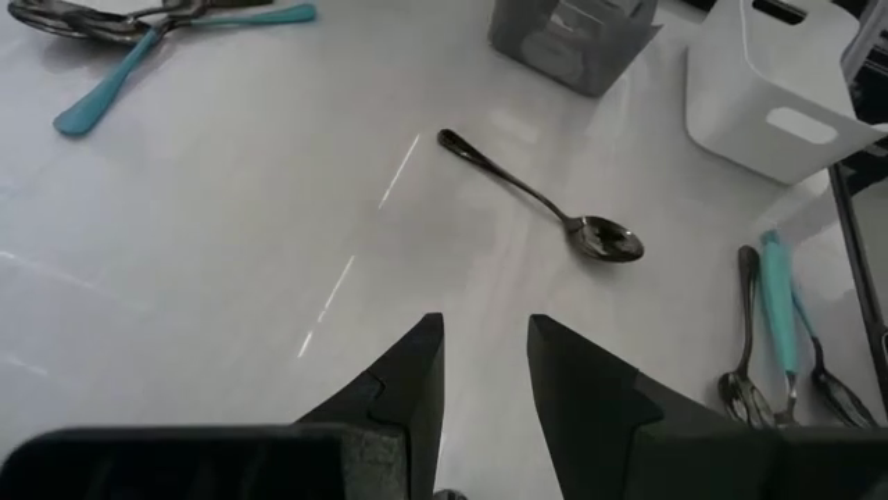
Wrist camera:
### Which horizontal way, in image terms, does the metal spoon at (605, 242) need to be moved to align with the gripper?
Left.

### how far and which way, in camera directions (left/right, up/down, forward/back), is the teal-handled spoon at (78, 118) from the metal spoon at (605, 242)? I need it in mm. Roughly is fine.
335 millimetres to the left / 75 millimetres up / 39 millimetres back.

